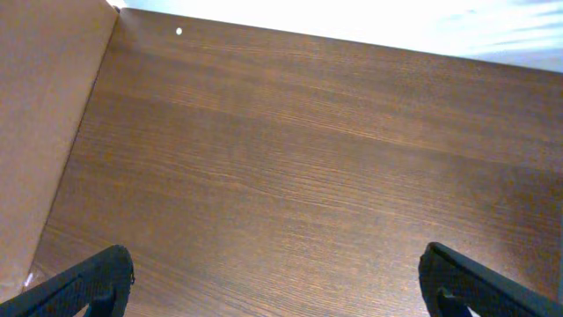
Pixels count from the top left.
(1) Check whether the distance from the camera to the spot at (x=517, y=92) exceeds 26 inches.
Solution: no
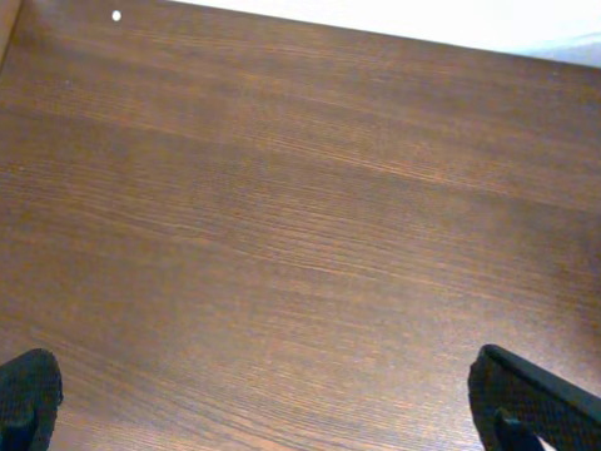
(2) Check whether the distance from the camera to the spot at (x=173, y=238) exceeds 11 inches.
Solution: yes
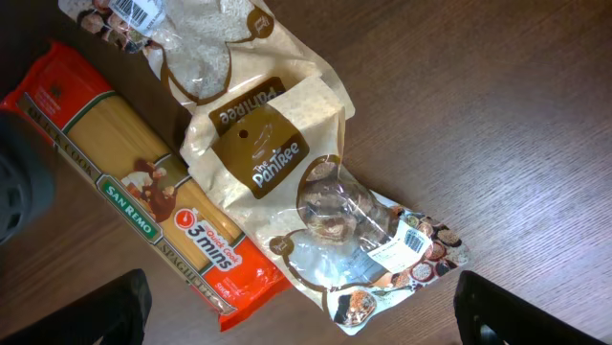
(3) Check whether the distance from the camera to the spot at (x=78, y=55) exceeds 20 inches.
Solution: no
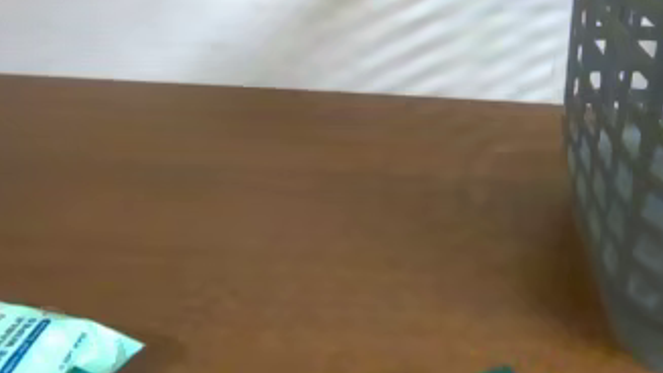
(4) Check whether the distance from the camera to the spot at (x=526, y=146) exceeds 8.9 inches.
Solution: yes
